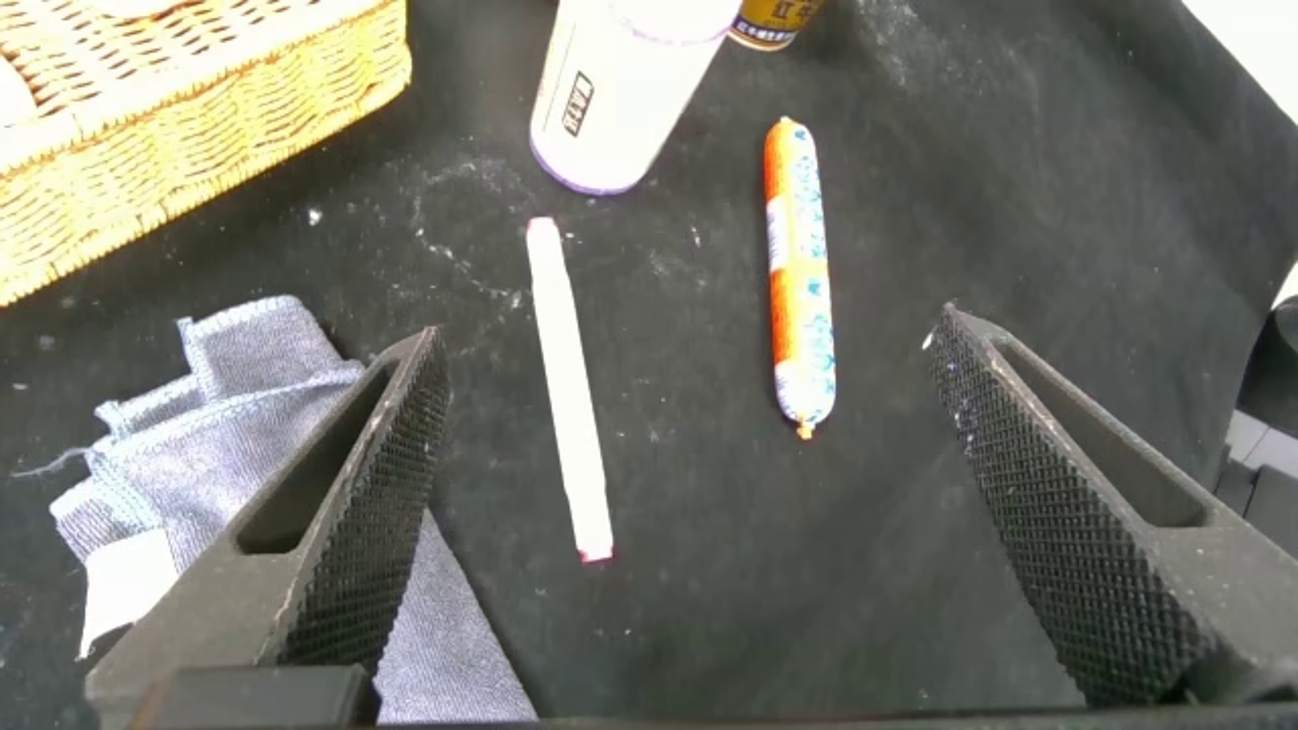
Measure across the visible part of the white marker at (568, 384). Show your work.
Physical size ≈ 15.5 cm
Edges: (540, 217), (597, 558)
Apparent size = √((597 - 540)² + (558 - 217)²) = 346 px
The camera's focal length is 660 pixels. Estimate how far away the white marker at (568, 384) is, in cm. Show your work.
Distance = focal length × physical size / apparent size = 660 × 15.5 / 346 = 29.6 cm
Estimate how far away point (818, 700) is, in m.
0.279
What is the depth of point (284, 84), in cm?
24.8
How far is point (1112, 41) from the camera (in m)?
0.522
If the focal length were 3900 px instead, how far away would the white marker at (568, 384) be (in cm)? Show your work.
Distance = focal length × physical size / apparent size = 3900 × 15.5 / 346 = 174.7 cm
